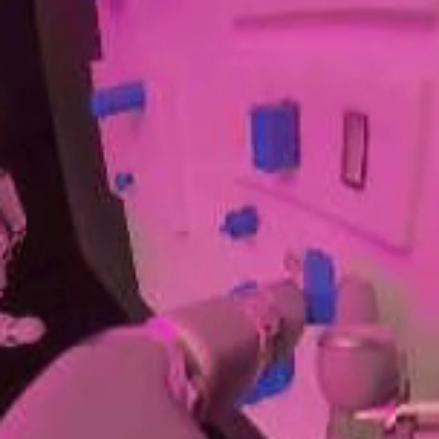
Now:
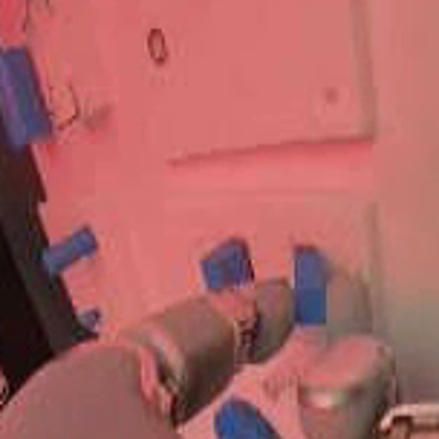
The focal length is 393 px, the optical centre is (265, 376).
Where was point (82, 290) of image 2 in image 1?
[119, 142]
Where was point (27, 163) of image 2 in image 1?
[89, 10]
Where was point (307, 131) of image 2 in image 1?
[378, 1]
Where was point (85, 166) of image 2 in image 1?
[150, 19]
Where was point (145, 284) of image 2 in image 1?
[186, 144]
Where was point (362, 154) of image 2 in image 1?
[425, 36]
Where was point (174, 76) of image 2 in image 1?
out of view
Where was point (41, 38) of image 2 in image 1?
out of view
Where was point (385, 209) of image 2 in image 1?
[438, 92]
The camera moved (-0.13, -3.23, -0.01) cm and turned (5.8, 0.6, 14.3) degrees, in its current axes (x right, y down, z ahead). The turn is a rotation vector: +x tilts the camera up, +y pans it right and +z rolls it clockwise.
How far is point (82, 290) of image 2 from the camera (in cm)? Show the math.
Same point in image 1: (119, 142)
Lens distortion: too large to triangulate
Depth ~ 32.9 cm
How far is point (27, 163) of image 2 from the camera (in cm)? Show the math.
Same point in image 1: (89, 10)
Lens distortion: too large to triangulate
Depth ~ 32.5 cm
